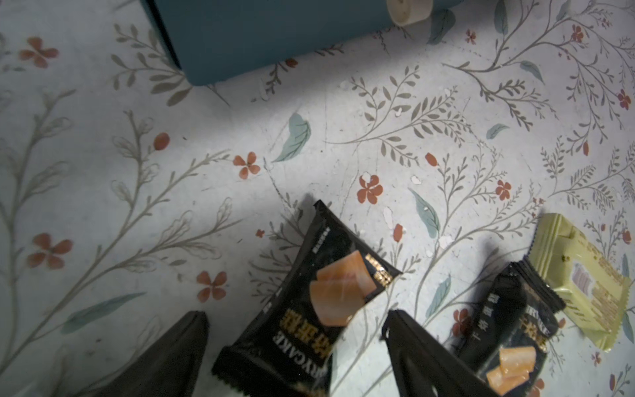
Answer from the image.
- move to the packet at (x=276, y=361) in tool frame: 0.4 in to the left, 0.3 in down and 0.4 in back.
